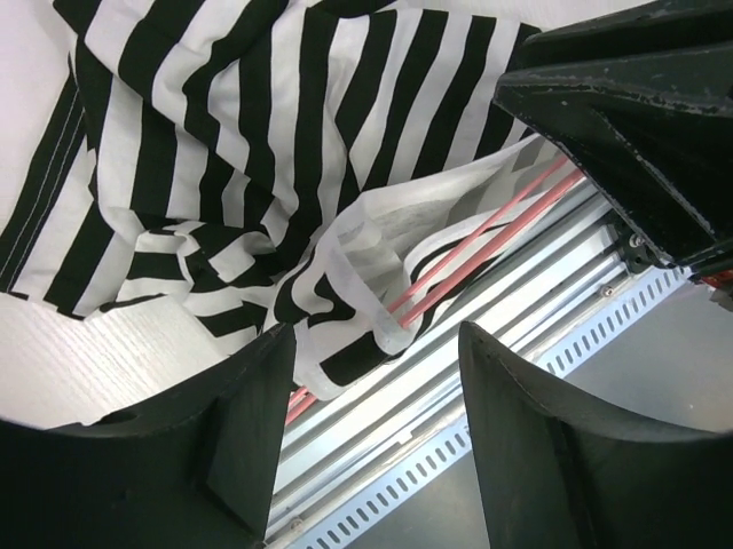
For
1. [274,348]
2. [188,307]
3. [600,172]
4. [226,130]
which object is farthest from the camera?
[188,307]

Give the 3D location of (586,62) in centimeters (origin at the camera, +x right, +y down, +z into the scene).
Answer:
(5.8, -5.7, 11.9)

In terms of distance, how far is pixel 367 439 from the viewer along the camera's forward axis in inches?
15.24

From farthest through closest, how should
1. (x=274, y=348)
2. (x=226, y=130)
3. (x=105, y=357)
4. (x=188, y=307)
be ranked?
(x=105, y=357) > (x=188, y=307) > (x=226, y=130) > (x=274, y=348)

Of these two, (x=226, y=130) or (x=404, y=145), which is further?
(x=404, y=145)

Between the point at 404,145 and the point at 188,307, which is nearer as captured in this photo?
the point at 188,307

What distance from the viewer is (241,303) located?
0.305 meters

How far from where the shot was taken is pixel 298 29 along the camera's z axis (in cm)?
26.4

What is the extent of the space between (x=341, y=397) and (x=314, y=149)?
200 millimetres

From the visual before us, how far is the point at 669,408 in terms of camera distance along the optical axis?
1.587 feet

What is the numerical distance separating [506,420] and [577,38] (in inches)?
4.33

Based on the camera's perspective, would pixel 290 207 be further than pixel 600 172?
Yes

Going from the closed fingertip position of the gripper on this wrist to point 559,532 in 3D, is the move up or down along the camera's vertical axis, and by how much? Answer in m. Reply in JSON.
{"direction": "down", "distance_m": 0.021}

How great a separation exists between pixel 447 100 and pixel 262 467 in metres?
0.279

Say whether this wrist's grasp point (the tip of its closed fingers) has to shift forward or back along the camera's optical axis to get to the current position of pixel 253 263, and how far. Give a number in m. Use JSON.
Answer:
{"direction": "forward", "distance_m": 0.127}

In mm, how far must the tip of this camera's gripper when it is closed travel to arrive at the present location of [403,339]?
34

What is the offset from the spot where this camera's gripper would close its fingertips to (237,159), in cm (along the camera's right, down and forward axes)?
(-8.3, -9.0, 12.2)

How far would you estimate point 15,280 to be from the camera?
0.932 feet

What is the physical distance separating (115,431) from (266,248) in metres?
0.238

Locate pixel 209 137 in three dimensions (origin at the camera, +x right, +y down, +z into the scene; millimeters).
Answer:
(-95, -80, 260)

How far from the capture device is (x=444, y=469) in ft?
1.368

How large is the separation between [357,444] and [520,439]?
32.5cm

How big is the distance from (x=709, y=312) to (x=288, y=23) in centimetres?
49.6

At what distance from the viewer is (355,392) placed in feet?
1.228

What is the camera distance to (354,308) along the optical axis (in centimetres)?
19.0

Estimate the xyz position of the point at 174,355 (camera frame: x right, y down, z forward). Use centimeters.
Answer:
(-14.4, 5.8, 32.5)

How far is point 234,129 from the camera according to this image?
27.0 cm
